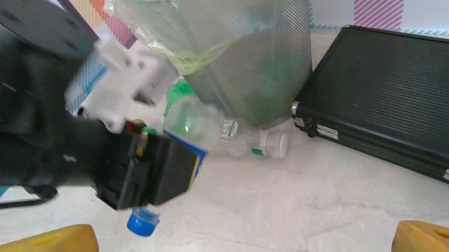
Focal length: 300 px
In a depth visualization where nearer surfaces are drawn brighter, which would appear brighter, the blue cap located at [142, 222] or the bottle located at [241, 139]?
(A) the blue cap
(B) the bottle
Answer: (A) the blue cap
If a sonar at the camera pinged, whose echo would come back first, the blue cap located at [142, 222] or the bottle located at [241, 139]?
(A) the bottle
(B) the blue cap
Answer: (B) the blue cap
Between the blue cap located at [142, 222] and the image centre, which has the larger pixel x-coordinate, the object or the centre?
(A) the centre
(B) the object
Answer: (A) the centre
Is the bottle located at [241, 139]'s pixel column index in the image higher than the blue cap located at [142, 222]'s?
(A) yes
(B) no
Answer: (A) yes
